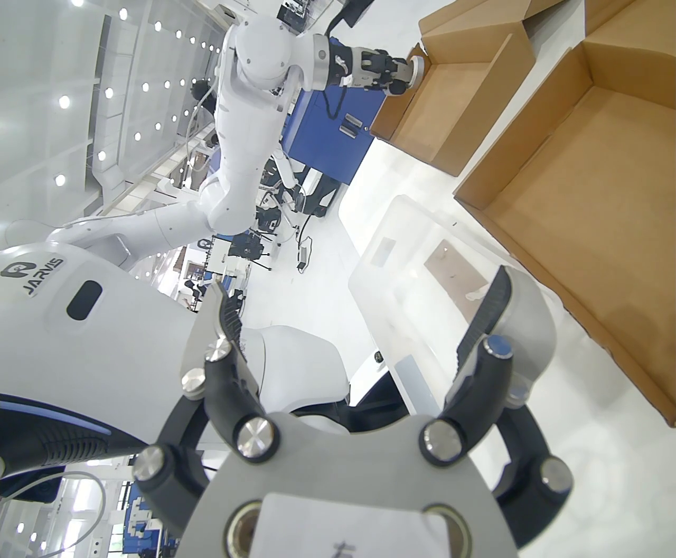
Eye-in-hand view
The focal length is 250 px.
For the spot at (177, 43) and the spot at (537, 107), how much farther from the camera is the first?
4.274 m
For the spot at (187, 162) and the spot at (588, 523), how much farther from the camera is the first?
5.452 m
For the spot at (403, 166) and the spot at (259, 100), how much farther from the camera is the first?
0.219 m
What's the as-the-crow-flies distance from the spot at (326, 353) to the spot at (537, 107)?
0.521 m
